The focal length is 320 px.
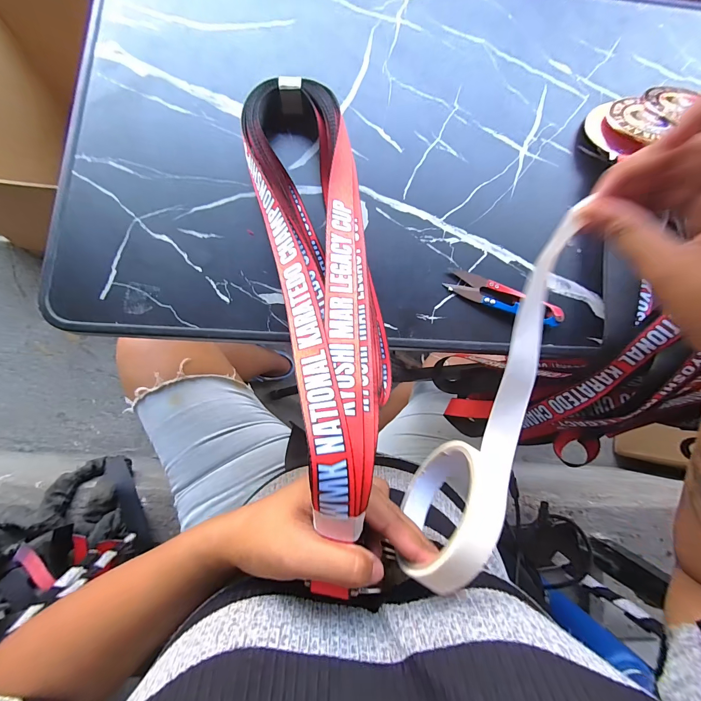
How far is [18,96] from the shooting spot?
67.8cm

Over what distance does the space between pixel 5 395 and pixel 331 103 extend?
893 mm

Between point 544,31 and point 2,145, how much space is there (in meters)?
0.972

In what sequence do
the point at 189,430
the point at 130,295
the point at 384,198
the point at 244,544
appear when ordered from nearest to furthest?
the point at 244,544
the point at 130,295
the point at 384,198
the point at 189,430

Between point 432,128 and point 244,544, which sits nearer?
point 244,544

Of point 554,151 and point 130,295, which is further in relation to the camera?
point 554,151

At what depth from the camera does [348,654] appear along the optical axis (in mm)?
183

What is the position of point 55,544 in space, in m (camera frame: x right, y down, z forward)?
(-0.437, 0.287, 0.474)

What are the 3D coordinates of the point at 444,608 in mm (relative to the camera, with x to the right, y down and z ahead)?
(54, 149, 189)

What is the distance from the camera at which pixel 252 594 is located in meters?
0.202

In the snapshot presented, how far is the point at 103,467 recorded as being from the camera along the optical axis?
1.911ft

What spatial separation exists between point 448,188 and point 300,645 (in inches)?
14.02

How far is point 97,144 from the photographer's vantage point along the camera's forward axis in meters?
0.276

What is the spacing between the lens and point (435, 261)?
28.8 centimetres

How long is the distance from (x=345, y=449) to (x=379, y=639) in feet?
0.387

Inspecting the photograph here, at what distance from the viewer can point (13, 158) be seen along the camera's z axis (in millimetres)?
675

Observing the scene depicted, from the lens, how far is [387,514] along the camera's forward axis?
0.659ft

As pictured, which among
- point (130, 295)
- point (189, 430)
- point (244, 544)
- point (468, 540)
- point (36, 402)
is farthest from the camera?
point (36, 402)

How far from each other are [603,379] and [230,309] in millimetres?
332

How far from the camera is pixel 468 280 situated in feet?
0.945

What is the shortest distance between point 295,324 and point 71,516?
0.594m

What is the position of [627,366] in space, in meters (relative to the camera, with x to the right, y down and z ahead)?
(0.241, 0.014, 0.286)
